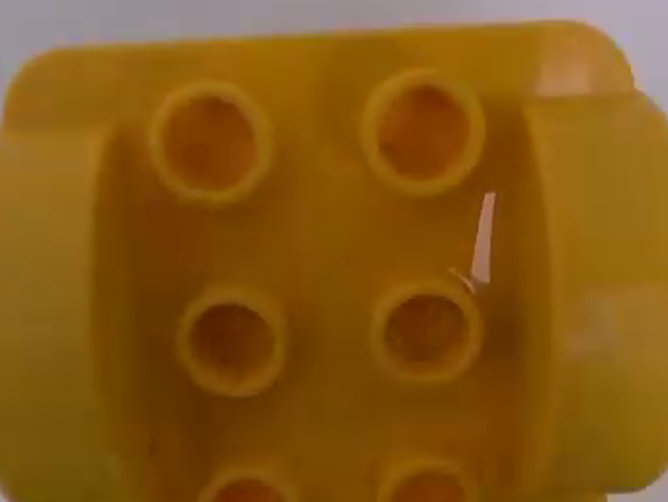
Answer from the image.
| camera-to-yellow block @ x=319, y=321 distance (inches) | 3 |
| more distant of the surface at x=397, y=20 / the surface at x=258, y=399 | surface at x=397, y=20 |
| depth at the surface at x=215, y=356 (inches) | 3 |
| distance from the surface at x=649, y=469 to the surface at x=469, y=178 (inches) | 1 |
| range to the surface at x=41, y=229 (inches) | 2 |
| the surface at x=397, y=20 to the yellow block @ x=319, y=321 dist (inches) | 4 |
